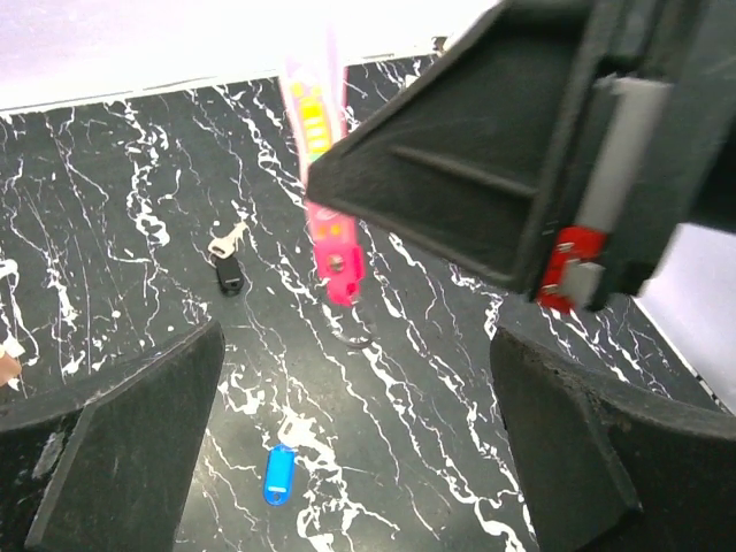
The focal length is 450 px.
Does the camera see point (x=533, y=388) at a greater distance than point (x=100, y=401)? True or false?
True.

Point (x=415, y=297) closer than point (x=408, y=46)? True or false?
True.

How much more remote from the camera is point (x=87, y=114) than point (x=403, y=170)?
364 millimeters.

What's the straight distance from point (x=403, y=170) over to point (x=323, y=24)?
55 millimeters.

